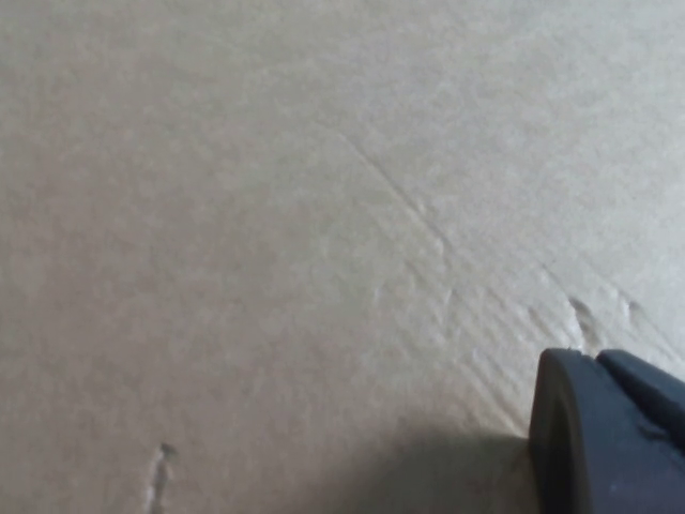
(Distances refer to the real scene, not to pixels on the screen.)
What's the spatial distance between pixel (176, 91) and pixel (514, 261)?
~4.2 inches

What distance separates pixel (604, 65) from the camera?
~9.4 inches

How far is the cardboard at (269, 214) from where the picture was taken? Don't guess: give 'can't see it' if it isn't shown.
~6.7 inches

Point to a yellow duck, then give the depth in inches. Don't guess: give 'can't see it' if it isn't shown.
can't see it

